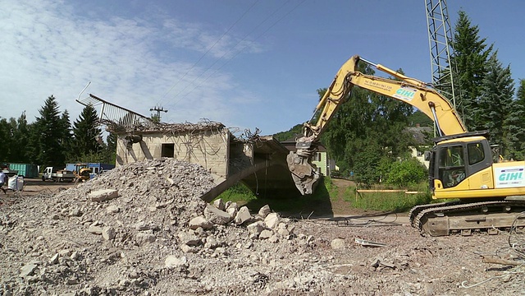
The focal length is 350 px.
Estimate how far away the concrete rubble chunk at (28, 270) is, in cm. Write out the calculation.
Endpoints: (19, 276), (37, 264)
Real size ≈ 35.2 cm
Apparent size = √((37 - 19)² + (276 - 264)²) = 22 px
Depth = focal length · real size / apparent size = 350 · 35.2 / 22 = 560.0 cm
